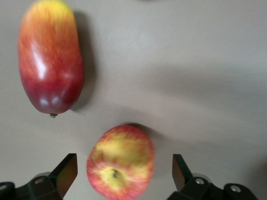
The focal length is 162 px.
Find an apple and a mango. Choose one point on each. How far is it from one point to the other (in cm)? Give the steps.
Apple: at (121, 162), depth ≈ 14.9 cm
Mango: at (50, 58), depth ≈ 15.3 cm
Offset across the image ≈ 11.9 cm
Depth offset = 15.3 − 14.9 = 0.4 cm
Total distance = √(offset across the image² + depth offset²) = √(11.9² + 0.4²) = 11.9 cm
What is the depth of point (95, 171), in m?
0.16
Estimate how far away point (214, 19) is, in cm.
16.1
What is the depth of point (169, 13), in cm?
16.9
